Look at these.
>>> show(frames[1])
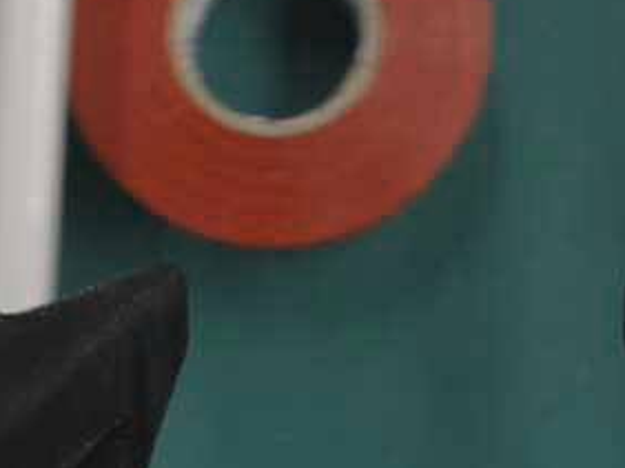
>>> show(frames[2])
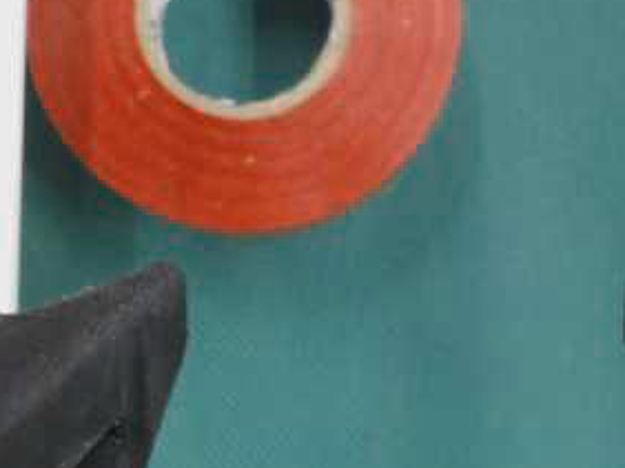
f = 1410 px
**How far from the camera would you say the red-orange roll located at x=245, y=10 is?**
About 259 mm.

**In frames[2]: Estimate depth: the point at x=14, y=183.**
About 215 mm.

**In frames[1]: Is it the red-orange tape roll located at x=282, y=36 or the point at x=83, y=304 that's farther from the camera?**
The red-orange tape roll located at x=282, y=36.

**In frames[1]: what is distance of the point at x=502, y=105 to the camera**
About 264 mm.

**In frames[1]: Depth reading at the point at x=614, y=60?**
About 265 mm.

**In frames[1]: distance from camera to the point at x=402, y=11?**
About 247 mm.

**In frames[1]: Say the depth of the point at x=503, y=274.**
About 261 mm.

